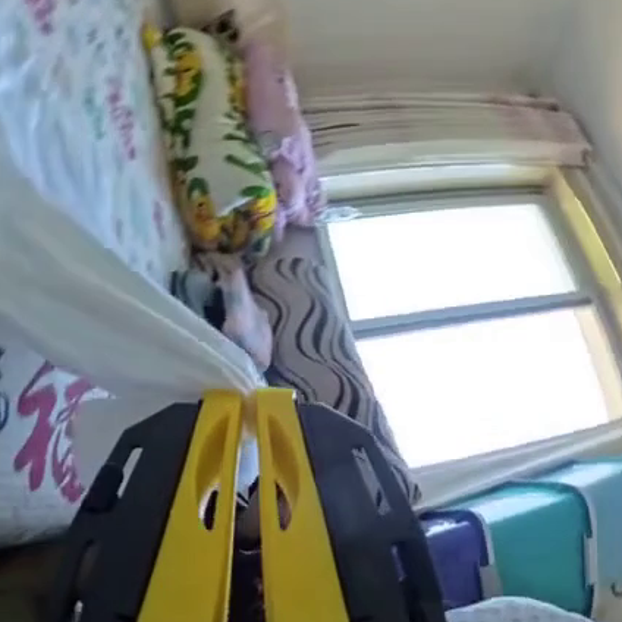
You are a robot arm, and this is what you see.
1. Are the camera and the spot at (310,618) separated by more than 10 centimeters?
no
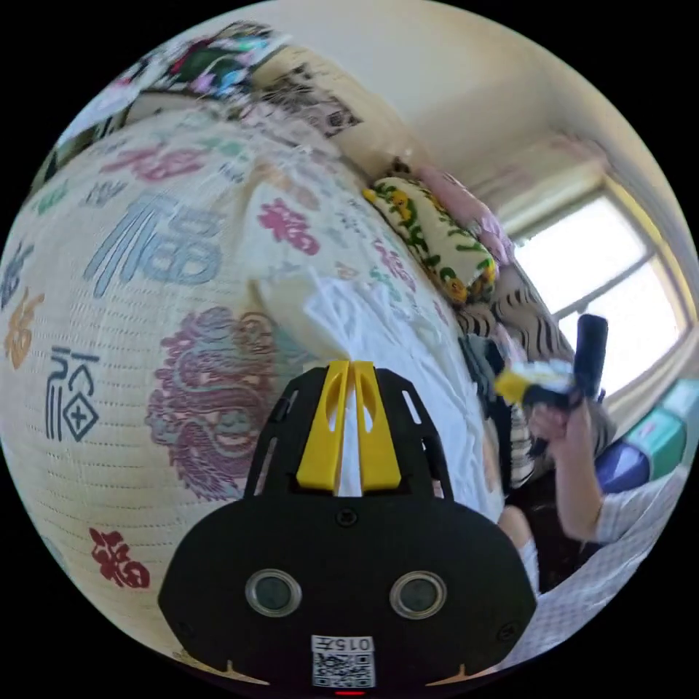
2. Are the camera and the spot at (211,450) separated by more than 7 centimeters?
yes
